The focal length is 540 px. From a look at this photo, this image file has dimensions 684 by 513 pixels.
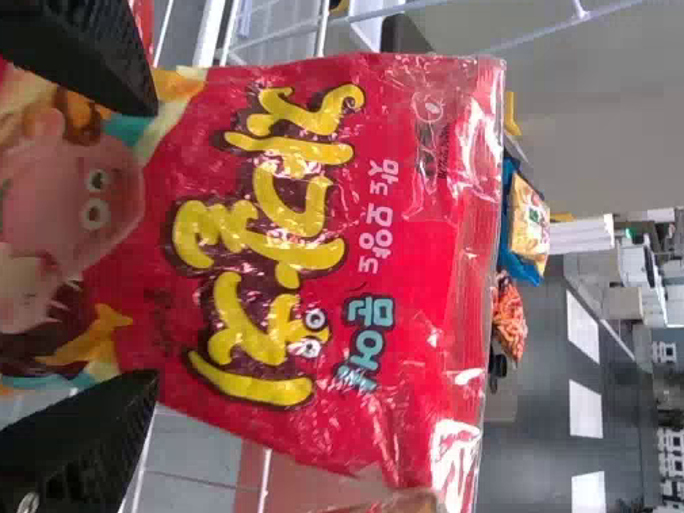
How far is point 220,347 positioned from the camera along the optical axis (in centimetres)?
16.8

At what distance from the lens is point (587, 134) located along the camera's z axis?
1429 millimetres

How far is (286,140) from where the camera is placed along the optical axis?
0.619 feet

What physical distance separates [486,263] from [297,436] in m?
0.094

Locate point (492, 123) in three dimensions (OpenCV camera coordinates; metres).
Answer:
(0.061, -0.054, 0.212)

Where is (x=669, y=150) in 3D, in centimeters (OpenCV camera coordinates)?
(92.2, -29.8, 144.5)

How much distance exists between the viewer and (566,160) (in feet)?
5.137

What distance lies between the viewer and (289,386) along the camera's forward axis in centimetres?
16.7

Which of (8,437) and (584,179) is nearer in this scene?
(8,437)

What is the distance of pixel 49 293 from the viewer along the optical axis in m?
0.180

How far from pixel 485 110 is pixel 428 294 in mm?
83

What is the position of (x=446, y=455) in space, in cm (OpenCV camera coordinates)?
(3.5, 6.7, 17.9)

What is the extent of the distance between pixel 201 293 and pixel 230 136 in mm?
56

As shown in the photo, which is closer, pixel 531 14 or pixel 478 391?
pixel 478 391

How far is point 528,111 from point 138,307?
1.409 metres

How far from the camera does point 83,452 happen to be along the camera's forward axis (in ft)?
0.380

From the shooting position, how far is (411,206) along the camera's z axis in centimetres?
18.7

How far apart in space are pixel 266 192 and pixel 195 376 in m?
0.063

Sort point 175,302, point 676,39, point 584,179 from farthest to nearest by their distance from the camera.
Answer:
point 584,179
point 676,39
point 175,302

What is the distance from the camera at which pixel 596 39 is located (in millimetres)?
1294

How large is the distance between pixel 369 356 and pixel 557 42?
1431 mm

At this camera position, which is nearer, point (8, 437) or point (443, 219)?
point (8, 437)

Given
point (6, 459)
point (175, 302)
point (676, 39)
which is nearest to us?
point (6, 459)
